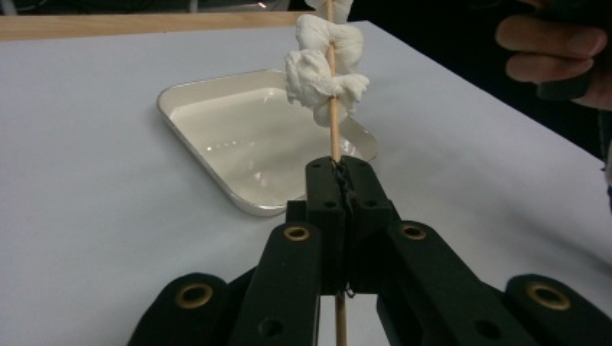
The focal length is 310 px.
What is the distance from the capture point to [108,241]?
0.18m

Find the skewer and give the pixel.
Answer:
[334,130]

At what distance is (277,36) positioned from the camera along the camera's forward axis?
446mm

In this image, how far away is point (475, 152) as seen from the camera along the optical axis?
36.0 cm

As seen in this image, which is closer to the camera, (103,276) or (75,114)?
(103,276)

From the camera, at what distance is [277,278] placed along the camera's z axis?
0.06 m

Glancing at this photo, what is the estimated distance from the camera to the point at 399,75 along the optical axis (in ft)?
1.51

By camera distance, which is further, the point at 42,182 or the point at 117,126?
the point at 117,126

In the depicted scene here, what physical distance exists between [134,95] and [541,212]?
1.318 ft

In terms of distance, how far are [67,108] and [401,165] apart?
0.946 feet

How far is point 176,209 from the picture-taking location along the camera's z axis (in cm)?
20.3

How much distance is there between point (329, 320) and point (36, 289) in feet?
0.49

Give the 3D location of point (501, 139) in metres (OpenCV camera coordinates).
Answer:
(0.253, -0.045, 0.403)

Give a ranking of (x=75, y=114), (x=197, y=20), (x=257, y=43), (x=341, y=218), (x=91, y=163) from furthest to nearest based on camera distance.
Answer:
(x=197, y=20), (x=257, y=43), (x=75, y=114), (x=91, y=163), (x=341, y=218)

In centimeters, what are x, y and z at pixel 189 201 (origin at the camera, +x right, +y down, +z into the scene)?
(-7.8, 1.9, 21.1)

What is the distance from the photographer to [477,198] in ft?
0.98

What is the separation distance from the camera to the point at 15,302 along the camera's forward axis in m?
0.15

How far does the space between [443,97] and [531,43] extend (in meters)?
0.27
